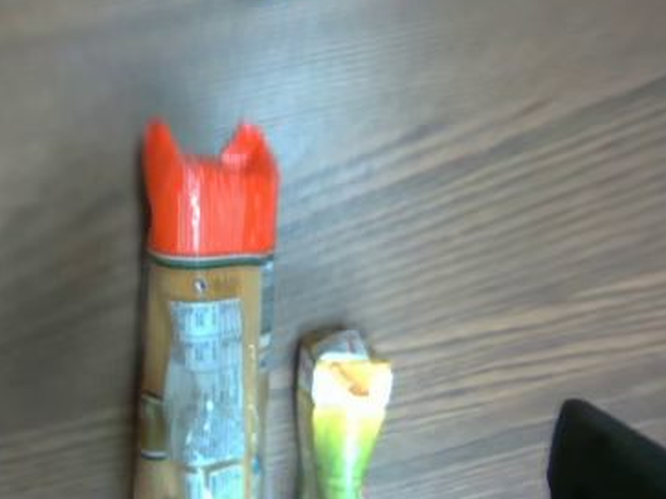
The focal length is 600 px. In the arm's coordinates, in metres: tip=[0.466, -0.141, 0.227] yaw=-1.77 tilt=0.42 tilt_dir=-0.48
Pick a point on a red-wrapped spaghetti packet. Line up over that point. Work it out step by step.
Red-wrapped spaghetti packet: at (211, 193)
Spot straight below the gripper: (207, 270)
Error right in the image ≈ 0.002 m
Error up in the image ≈ 0.038 m
Image right, in the arm's axes = (cos(yaw), sin(yaw)) = (cos(-1.77), sin(-1.77)) = (-0.198, -0.980)
Image up, in the arm's axes = (-sin(yaw), cos(yaw)) = (0.980, -0.198)
Move = error right * image right + error up * image up = 0.002 * (-0.198, -0.980) + 0.038 * (0.980, -0.198) = (0.037, -0.009) m
Target = tip + move = (0.466, -0.141) + (0.037, -0.009) = (0.503, -0.150) m
Distance to move = sqrt(0.037^2 + (-0.009)^2) = 0.038 m
Lined up already (within 0.02 m)? 0.038 >= 0.02, so no
